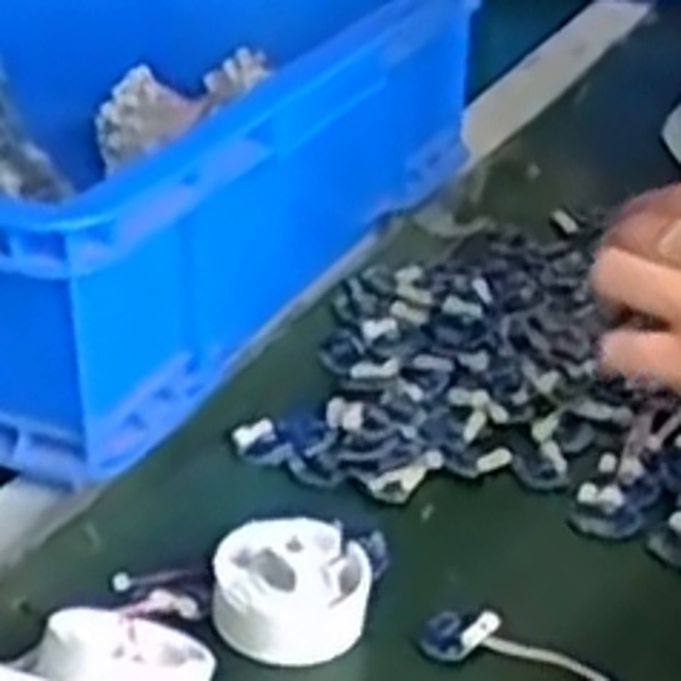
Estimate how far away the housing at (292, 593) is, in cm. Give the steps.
Endpoints: (211, 586), (373, 586)
Real span ≈ 5.9 cm
Apparent span = 373 - 211 = 162 px
Focal length ≈ 1690 px
Depth = focal length * real span / apparent span = 1690 * 5.9 / 162 = 61.5 cm
